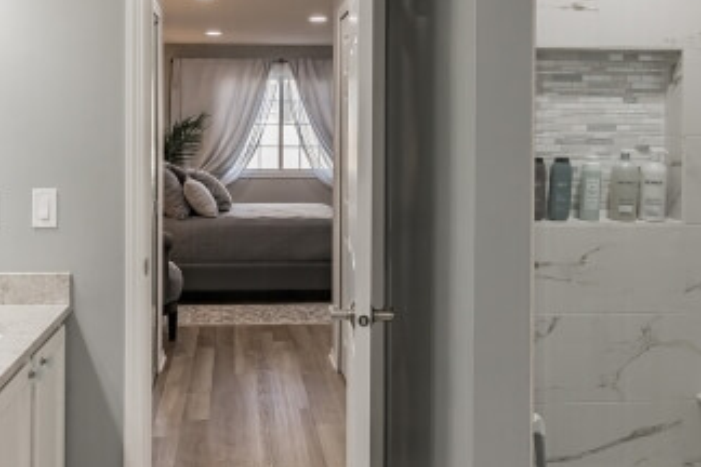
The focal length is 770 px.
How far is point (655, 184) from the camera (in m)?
2.19
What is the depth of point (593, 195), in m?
2.17
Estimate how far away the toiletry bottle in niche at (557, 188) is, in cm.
213.3
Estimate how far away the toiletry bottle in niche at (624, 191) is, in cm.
217.8
